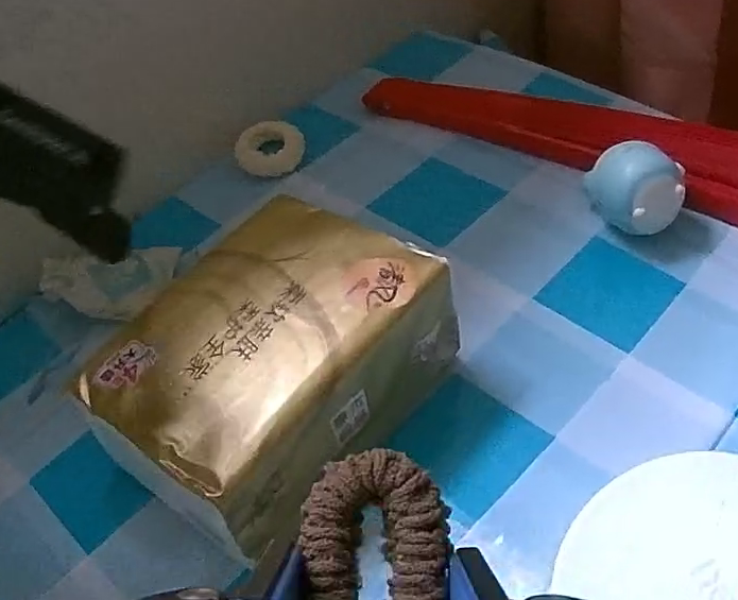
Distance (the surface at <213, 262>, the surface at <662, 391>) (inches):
8
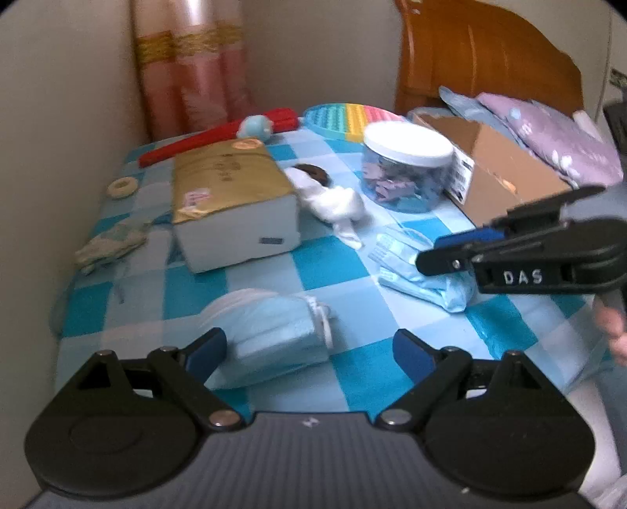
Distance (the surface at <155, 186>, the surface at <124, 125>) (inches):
8
